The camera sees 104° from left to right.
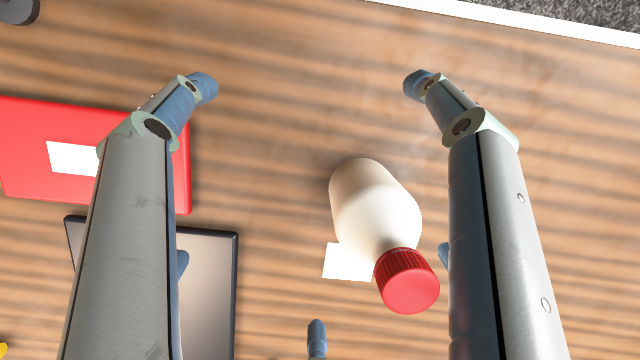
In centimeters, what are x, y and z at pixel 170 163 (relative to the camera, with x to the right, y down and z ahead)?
(-3.9, -0.4, 6.5)

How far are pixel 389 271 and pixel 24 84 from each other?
0.342 m

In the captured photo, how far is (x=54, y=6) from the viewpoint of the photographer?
207 millimetres

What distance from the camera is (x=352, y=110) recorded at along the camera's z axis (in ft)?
0.794

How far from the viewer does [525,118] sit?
250 millimetres

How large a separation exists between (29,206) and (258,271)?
248 mm

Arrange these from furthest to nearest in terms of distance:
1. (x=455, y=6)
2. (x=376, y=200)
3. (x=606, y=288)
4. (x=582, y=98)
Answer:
(x=606, y=288), (x=455, y=6), (x=582, y=98), (x=376, y=200)

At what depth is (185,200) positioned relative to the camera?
25.6 cm

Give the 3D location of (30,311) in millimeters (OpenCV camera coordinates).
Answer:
(-357, 162, 310)

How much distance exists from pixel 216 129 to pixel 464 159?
232mm

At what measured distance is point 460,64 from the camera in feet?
0.759

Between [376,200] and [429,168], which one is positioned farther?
[429,168]

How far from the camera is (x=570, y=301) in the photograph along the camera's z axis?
0.332 meters

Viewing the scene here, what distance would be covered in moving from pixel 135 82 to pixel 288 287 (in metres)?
0.268

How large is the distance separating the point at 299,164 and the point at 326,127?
0.152 ft

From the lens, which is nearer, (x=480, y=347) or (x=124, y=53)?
(x=480, y=347)

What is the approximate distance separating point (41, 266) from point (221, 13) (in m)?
0.346

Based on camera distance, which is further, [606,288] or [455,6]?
[606,288]

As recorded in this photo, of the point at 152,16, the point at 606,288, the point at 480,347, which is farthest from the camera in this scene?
the point at 606,288

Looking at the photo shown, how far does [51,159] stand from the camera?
0.774 ft

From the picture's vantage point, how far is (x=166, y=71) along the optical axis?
226 mm

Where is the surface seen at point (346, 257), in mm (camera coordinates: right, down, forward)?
(31, 91, 295)

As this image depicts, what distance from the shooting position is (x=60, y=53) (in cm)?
21.8
